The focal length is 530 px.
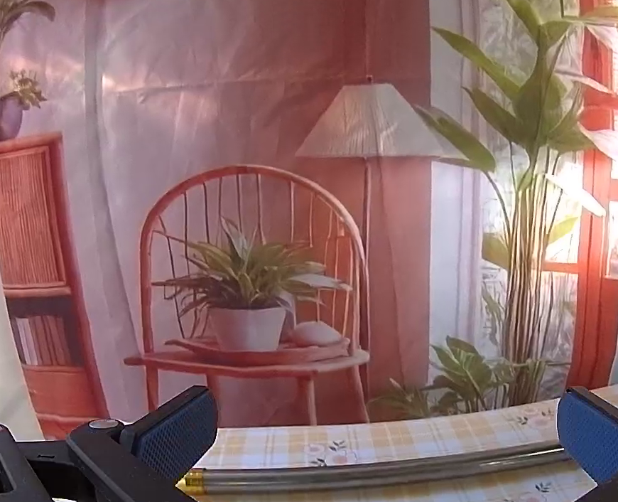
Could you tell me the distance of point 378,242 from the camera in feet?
2.98

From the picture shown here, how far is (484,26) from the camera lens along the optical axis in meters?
0.80

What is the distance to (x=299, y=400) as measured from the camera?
3.229 feet

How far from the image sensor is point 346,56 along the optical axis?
82.8 cm

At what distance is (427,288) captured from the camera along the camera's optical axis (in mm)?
925

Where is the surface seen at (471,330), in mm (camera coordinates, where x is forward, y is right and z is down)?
(938, 296, 146)

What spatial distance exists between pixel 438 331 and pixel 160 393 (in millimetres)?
551

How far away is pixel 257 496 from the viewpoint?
53.5 cm

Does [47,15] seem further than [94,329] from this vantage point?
No

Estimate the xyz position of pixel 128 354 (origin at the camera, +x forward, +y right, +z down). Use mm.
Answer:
(978, -354, 195)

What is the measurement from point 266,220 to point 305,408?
0.37m

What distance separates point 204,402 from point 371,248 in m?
0.79

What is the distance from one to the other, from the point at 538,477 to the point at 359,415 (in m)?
0.50

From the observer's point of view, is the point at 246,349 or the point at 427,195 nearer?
the point at 427,195

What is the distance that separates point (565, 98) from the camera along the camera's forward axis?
2.695 feet

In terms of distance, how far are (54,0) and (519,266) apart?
0.99 meters

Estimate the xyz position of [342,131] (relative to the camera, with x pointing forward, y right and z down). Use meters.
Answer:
(0.859, 0.052, -0.195)

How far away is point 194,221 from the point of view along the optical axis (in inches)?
35.83

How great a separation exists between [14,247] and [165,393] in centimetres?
41.6

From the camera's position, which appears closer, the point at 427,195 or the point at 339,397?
the point at 427,195

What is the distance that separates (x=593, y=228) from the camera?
0.87 meters
